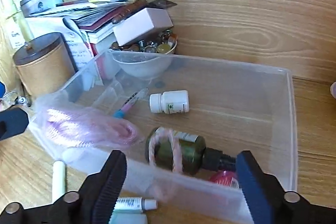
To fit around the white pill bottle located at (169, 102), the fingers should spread 3 centimetres.
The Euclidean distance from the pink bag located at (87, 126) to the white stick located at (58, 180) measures 13 centimetres.
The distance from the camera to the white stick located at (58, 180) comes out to 22 centimetres.
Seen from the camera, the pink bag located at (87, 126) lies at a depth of 15 centimetres.
